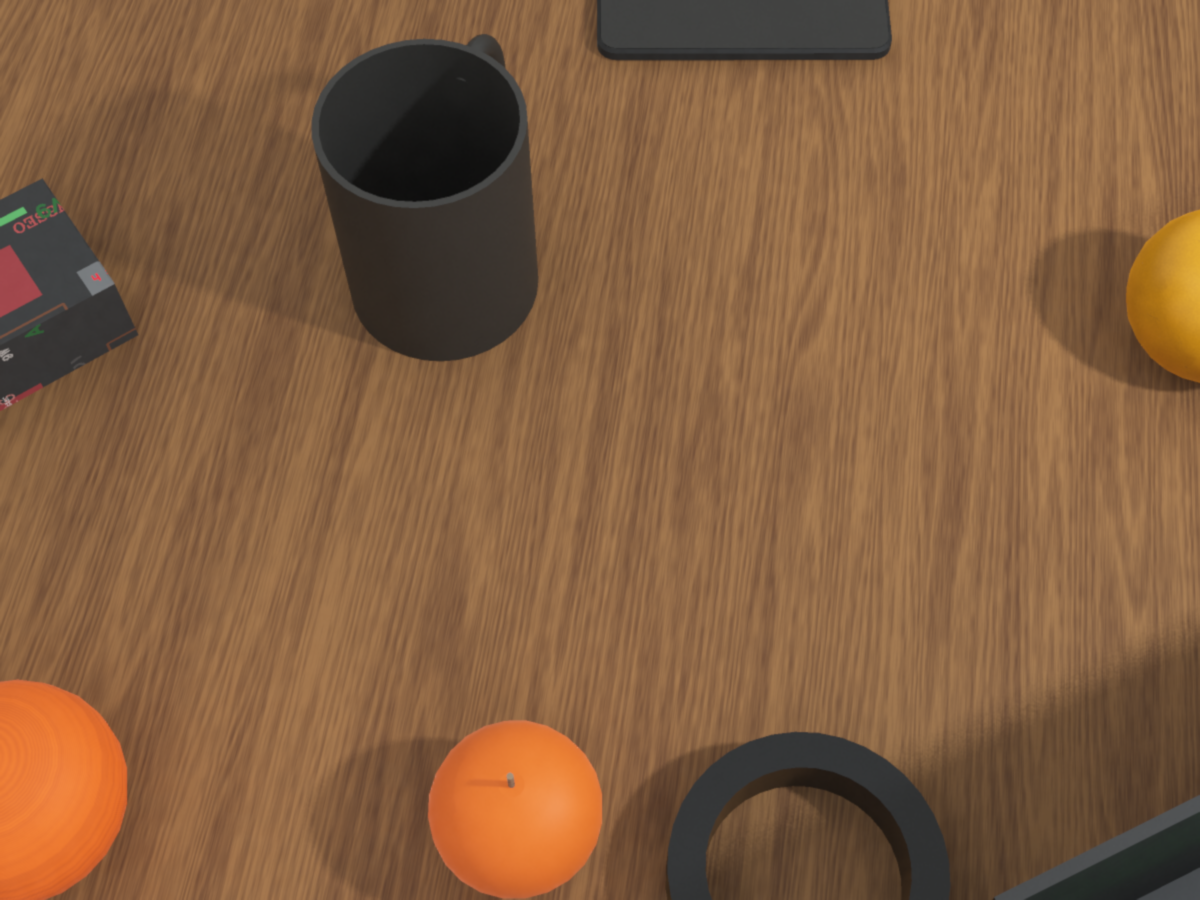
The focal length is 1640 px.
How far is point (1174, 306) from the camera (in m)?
0.69
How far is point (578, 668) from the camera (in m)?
0.67
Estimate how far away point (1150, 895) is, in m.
0.62
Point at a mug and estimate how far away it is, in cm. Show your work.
Position in the image: (430, 150)
Opposite edges: (399, 41), (476, 354)
Size in the image = sqrt((476 - 399)^2 + (354 - 41)^2) = 322 px
Actual size: about 14.1 cm
Depth = focal length * actual size / size in the image = 1640 * 14.1 / 322 = 71.8 cm
